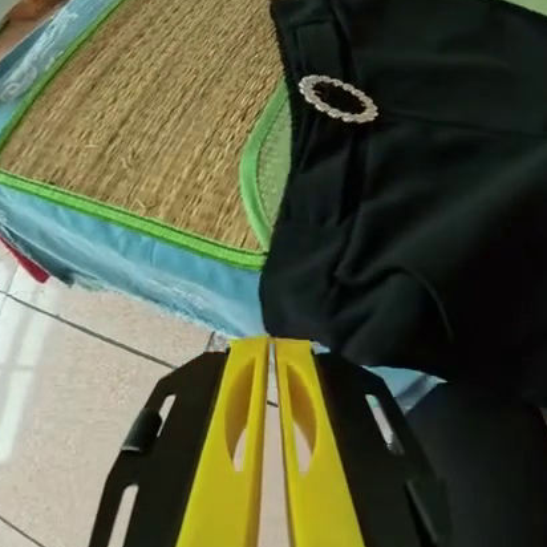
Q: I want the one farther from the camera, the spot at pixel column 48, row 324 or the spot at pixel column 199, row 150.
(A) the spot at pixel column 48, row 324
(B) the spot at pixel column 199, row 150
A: (A)
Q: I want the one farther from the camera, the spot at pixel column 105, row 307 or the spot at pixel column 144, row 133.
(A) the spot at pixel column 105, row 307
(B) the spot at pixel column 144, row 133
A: (A)
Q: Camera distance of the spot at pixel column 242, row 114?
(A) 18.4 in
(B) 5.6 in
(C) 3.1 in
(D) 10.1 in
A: (A)
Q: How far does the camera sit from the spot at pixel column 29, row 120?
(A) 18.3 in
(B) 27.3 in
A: (A)
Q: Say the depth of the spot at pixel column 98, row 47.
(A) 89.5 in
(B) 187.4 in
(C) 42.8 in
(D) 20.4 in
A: (D)
